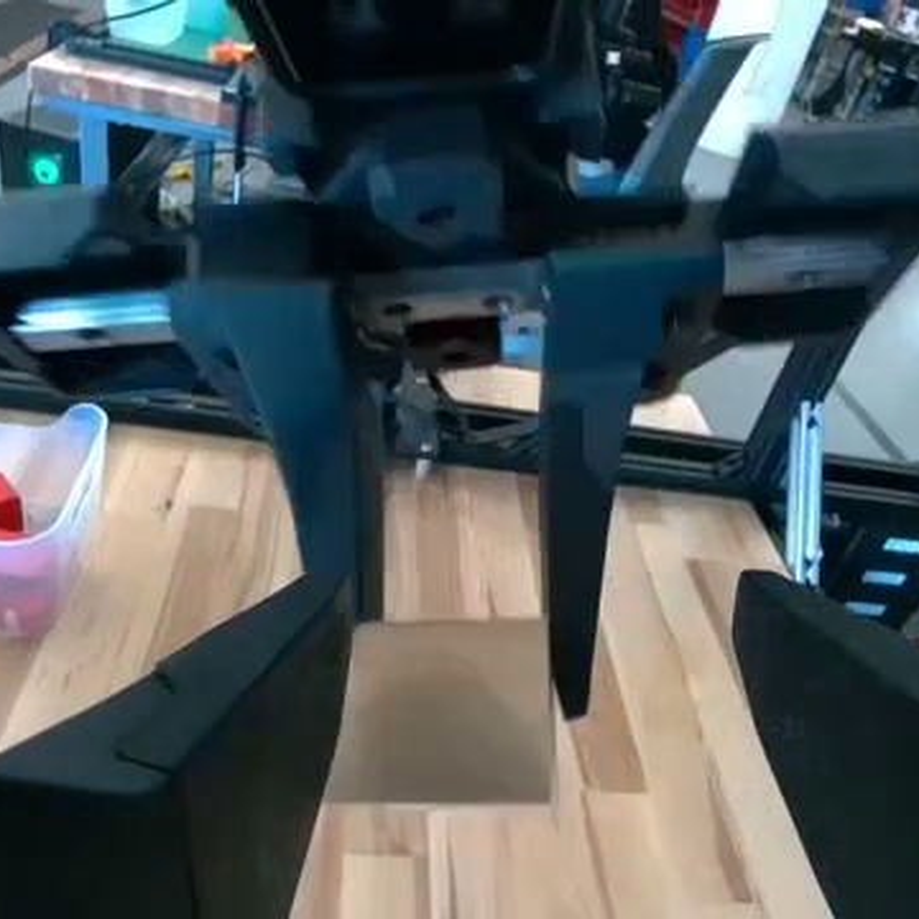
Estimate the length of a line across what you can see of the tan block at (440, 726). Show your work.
True span ≈ 2.6 cm
Endpoints: (440, 621), (440, 805)
Span in pixels = 805 - 621 = 184 px
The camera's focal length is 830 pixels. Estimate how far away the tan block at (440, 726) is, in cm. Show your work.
Distance from the camera = focal length × true span / span in pixels = 830 × 2.6 / 184 = 11.7 cm
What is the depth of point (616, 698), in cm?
53.5
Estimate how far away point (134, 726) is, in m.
0.06
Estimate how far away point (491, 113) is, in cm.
14.4
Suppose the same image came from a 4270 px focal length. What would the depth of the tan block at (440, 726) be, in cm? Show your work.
Distance from the camera = focal length × true span / span in pixels = 4270 × 2.6 / 184 = 60.3 cm
